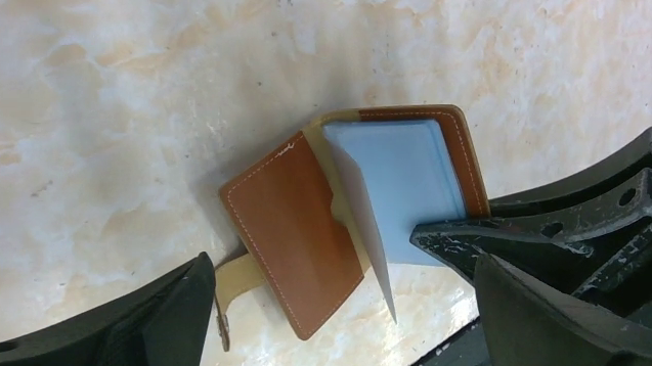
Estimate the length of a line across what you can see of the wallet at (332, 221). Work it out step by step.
Actual size ≈ 12.1 cm
Endpoints: (244, 246), (482, 181)
Size in the image = √((482 − 244)² + (246 − 181)²) = 247 px
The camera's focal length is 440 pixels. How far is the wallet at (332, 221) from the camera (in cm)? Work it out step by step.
Distance = focal length × actual size ÷ size in the image = 440 × 12.1 ÷ 247 = 21.6 cm
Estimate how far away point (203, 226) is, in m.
0.219
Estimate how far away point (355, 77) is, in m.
0.260
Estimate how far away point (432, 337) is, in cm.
35.8
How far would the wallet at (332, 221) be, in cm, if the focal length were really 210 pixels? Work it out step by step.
Distance = focal length × actual size ÷ size in the image = 210 × 12.1 ÷ 247 = 10.3 cm
